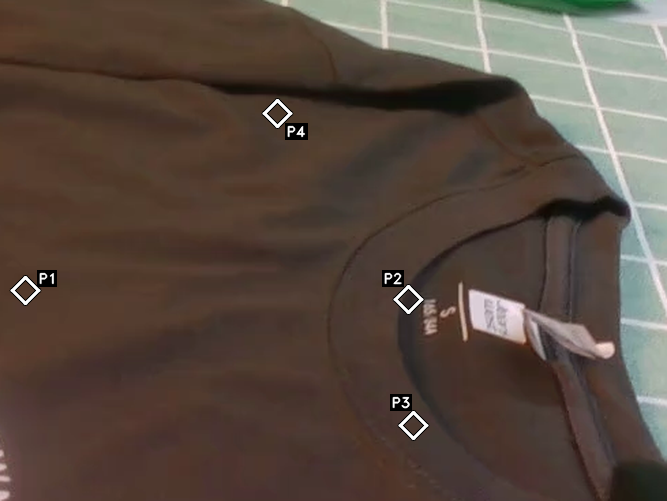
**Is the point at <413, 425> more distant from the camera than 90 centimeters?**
nope

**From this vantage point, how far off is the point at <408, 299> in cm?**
About 41.3 centimeters from the camera.

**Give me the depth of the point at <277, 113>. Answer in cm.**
I'd say 49.8 centimeters.

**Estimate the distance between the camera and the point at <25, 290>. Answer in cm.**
It's about 38.1 centimeters away.

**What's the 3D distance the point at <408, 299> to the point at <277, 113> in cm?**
The distance is about 12.0 centimeters.

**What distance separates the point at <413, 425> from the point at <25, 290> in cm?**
Best guess: 12.5 centimeters.

